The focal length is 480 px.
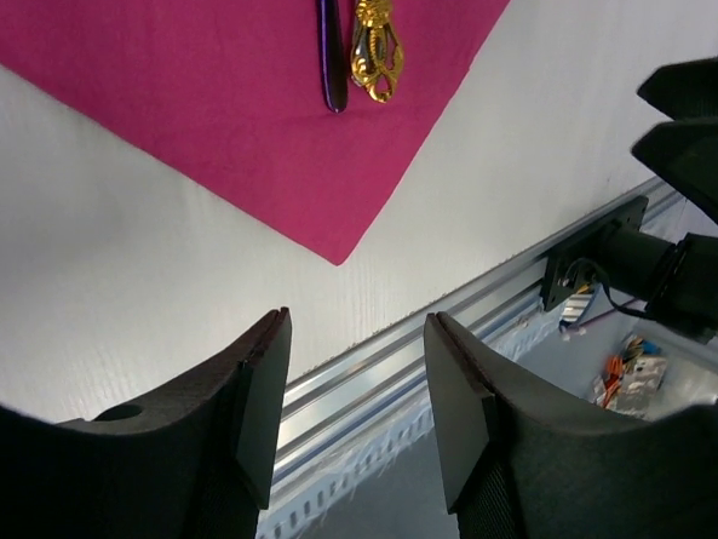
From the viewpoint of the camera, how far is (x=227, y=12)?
6.01 inches

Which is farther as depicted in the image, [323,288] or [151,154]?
[323,288]

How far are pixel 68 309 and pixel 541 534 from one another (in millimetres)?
158

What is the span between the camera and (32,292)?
0.492 feet

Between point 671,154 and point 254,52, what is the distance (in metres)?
0.141

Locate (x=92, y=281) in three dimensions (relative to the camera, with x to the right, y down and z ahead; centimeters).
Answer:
(-9.0, 0.4, 16.1)

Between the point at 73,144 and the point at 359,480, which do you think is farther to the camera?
the point at 359,480

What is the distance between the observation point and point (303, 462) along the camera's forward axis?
0.295m

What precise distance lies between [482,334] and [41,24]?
0.350 m

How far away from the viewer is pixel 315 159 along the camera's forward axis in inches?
7.97

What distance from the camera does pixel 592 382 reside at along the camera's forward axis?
0.766 meters

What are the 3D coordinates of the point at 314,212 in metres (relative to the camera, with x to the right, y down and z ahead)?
(-0.020, -0.026, 0.215)

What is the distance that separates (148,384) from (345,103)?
0.141 m

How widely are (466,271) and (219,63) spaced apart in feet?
0.746

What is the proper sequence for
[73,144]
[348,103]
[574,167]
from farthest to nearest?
[574,167]
[348,103]
[73,144]

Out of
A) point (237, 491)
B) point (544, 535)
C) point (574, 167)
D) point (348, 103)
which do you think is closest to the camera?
point (544, 535)

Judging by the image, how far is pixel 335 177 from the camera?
0.703 ft

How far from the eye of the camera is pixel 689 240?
0.419 meters

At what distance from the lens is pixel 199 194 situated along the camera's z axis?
174mm

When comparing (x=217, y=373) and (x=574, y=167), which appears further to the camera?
(x=574, y=167)

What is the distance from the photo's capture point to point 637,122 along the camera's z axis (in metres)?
0.437

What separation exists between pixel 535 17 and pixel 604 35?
0.098m

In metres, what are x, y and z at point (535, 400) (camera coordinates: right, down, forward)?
(0.030, 0.022, 0.080)
